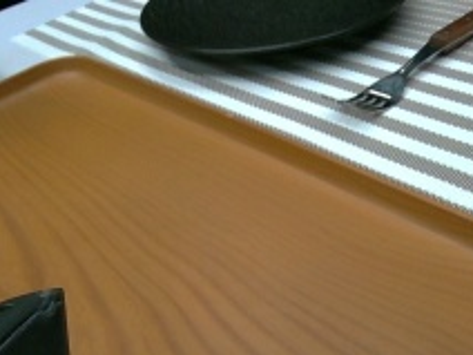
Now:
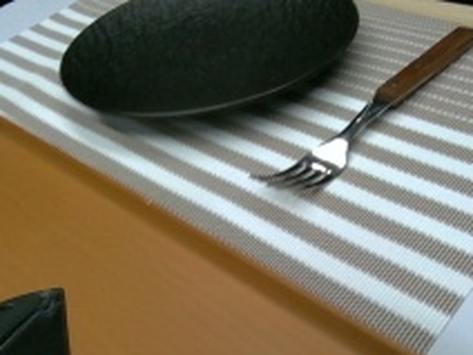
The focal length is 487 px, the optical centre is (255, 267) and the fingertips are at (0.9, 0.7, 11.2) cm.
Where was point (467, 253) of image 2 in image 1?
out of view
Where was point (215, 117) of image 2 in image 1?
[280, 61]
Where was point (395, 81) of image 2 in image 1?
[447, 29]
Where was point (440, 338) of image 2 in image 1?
out of view
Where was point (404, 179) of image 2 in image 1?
[456, 107]
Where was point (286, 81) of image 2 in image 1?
[348, 26]
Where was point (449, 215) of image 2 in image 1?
out of view
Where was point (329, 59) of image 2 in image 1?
[386, 10]
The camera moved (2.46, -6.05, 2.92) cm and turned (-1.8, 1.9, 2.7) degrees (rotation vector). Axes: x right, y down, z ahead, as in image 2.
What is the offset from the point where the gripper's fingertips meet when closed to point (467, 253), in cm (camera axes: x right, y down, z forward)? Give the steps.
In image 1: out of view, so can't triangulate
Depth by eye ≈ 21.2 cm
Right of the camera = (x - centre x) * depth / focal length = (467 - 255) * 21.2 / 487 = 9.2 cm
Down from the camera = (y - centre y) * depth / focal length = (253 - 267) * 21.2 / 487 = -0.6 cm
Offset = (right, down, depth) - fingertips = (9.2, -0.6, 21.2) - (0.9, 0.7, 11.2) = (8.3, -1.3, 10.0) cm
Would the fingertips close on that exact spot? no
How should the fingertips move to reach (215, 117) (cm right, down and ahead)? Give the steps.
In image 1: (280, 61)
Lens distortion: small
With the camera's turn undone = (280, 61) rotated by (1.8, -1.9, -2.7) degrees = (254, 42)
Disparity in y = 42 - 117 = -75 px
Pixels from centre = 42 - 267 = -225 px
Depth = (focal length * move down - pixels from centre * move ahead) / disparity = (487 * (-6.05) - (-225) * 2.92) / (-75) = (-2946.35 - (-657)) / (-75) = -2289.35 / (-75) = 30.5 cm
Right of the camera = (x - centre x) * depth / focal length = (215 - 255) * 30.5 / 487 = -2.5 cm
Down from the camera = (y - centre y) * depth / focal length = (117 - 267) * 30.5 / 487 = -9.4 cm
Offset = (right, down, depth) - fingertips = (-2.5, -9.4, 30.5) - (0.9, 0.7, 11.2) = (-3.4, -10.1, 19.3) cm
Would the fingertips close on that exact spot? no
